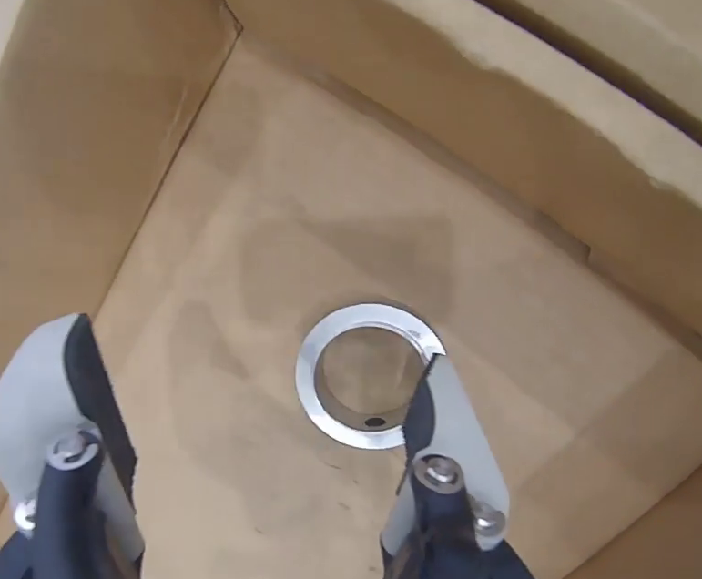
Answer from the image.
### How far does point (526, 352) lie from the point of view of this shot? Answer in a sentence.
In camera coordinates, point (526, 352) has a depth of 5.9 inches.

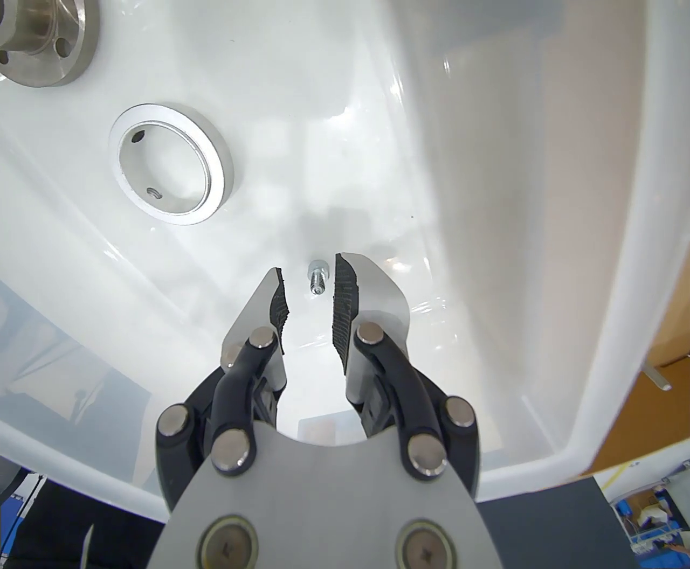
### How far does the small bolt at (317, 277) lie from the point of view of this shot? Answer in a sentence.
In camera coordinates, the small bolt at (317, 277) has a depth of 5.7 inches.

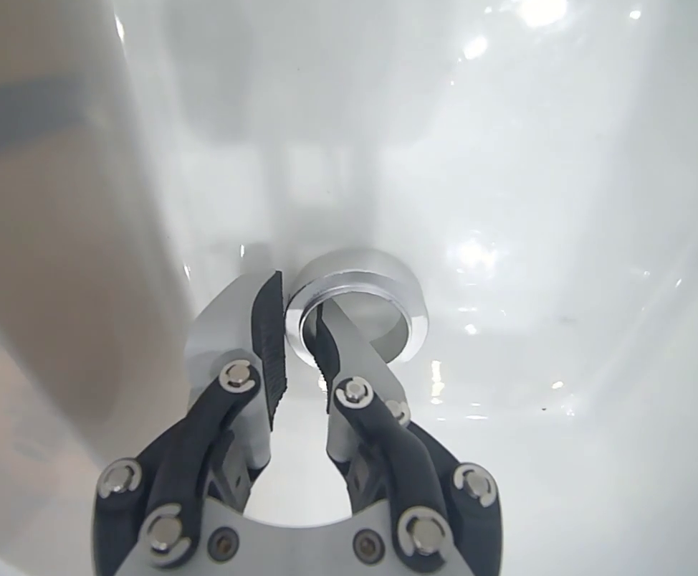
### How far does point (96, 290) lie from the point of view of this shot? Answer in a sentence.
In camera coordinates, point (96, 290) has a depth of 3.2 inches.

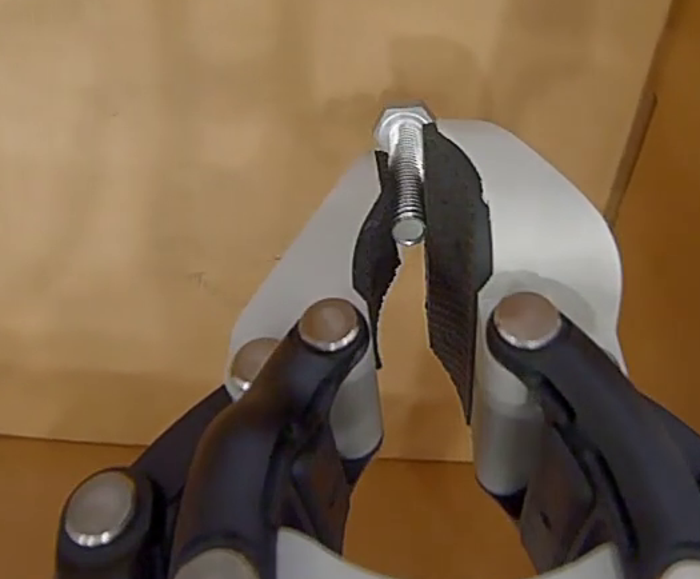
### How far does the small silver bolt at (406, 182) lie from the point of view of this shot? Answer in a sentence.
In camera coordinates, the small silver bolt at (406, 182) has a depth of 4.9 inches.

